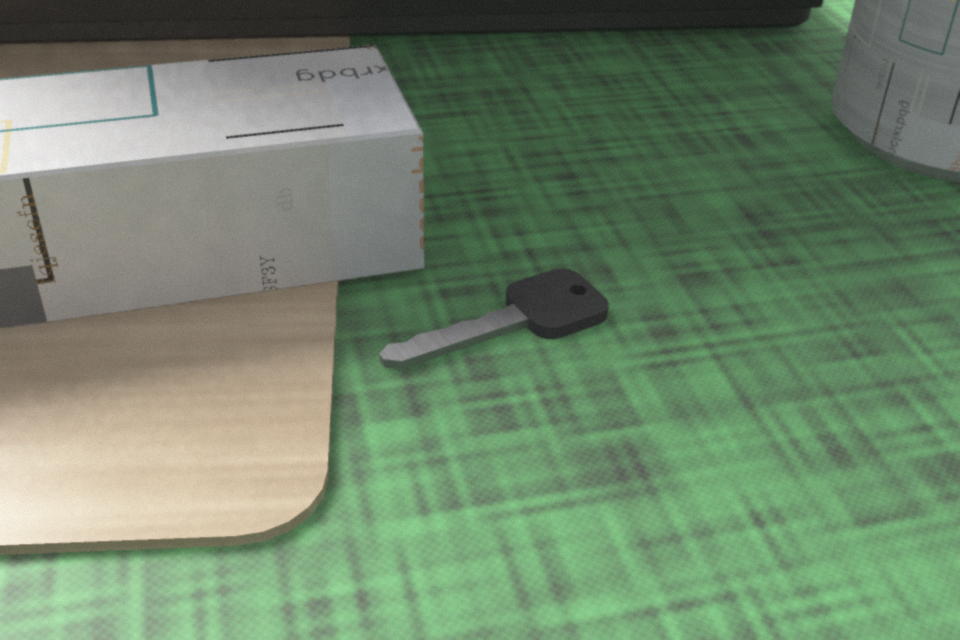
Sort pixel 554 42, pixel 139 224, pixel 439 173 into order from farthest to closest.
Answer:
1. pixel 554 42
2. pixel 439 173
3. pixel 139 224

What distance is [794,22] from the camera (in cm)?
37.1

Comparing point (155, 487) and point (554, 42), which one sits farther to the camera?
point (554, 42)

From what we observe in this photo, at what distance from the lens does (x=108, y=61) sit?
33.7cm

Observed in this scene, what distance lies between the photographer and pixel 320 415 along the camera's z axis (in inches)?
8.29

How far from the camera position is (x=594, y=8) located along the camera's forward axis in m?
0.358

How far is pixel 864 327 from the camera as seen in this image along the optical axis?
0.793ft

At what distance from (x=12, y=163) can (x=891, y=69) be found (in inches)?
8.42

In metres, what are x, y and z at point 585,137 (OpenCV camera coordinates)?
(0.030, -0.052, 0.310)

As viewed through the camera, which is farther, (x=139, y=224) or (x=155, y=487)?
(x=139, y=224)

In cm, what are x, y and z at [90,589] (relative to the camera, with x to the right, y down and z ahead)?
(-6.4, 4.4, 17.9)

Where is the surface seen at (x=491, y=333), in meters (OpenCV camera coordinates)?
(0.002, 0.003, 0.233)

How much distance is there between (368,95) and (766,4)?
180 millimetres

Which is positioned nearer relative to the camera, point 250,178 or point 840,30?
point 250,178

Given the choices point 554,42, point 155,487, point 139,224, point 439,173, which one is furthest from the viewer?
point 554,42

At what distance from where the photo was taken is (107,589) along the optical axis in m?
0.179

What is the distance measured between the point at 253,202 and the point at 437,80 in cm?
12.5

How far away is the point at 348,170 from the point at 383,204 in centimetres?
1.2

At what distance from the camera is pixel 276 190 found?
228mm

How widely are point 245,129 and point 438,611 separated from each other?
10.9 cm

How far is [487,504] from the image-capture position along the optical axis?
196mm

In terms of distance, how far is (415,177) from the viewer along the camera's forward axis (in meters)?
0.236
